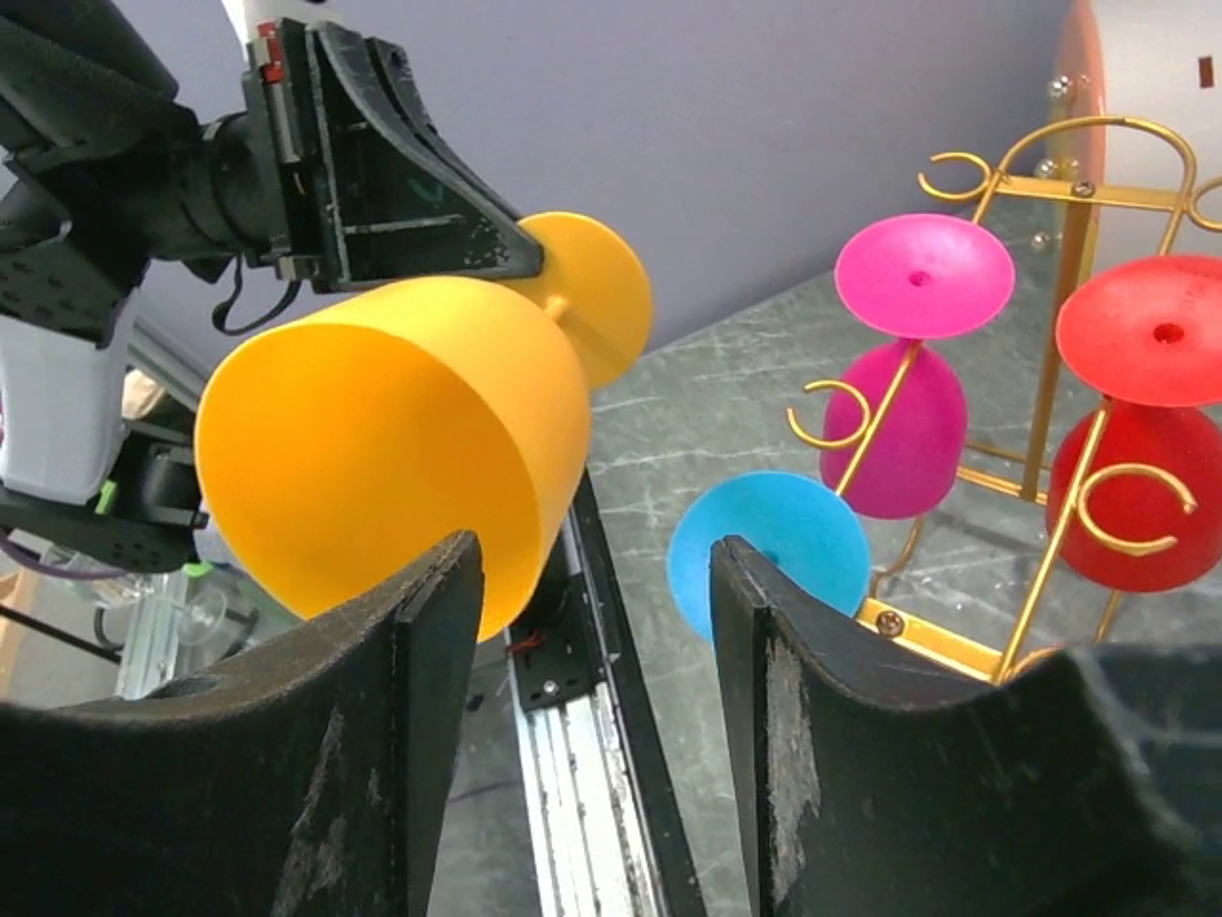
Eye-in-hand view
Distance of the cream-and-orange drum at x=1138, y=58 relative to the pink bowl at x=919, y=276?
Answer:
31.4 cm
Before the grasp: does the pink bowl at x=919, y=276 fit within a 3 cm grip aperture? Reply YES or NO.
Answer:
NO
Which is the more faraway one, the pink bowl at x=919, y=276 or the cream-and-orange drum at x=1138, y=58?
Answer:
the cream-and-orange drum
